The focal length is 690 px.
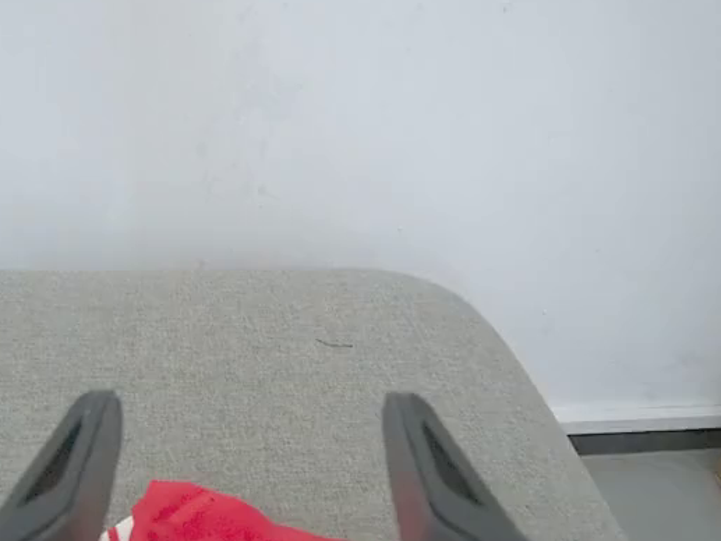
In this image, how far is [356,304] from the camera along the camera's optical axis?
1.418ft

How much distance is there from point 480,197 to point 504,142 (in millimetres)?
49

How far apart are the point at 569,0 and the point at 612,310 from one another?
0.314m

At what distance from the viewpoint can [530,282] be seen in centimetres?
64.4

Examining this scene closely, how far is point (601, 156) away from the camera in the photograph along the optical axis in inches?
22.33

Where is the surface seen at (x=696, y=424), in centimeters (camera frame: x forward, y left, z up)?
(82.8, -37.7, -17.7)

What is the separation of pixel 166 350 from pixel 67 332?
5.4 centimetres

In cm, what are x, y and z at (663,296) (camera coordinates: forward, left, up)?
(68.8, -27.8, -2.6)

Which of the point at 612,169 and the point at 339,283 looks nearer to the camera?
the point at 339,283

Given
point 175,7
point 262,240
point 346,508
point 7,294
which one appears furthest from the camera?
point 262,240

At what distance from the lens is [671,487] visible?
0.814m

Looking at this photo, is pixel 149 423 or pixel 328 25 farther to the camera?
pixel 328 25

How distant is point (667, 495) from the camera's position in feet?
2.644

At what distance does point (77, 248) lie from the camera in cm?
51.8

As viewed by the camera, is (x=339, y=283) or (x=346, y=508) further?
(x=339, y=283)

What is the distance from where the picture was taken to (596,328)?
70.2cm

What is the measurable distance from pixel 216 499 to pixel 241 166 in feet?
0.982

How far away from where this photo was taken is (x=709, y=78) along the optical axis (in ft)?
1.761

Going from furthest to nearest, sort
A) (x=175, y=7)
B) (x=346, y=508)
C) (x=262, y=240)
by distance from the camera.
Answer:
(x=262, y=240)
(x=175, y=7)
(x=346, y=508)

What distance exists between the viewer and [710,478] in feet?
2.731

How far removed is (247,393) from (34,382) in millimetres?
105

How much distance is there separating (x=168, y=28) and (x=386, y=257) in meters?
0.258

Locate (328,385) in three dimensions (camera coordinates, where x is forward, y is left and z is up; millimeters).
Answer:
(360, 17, -61)
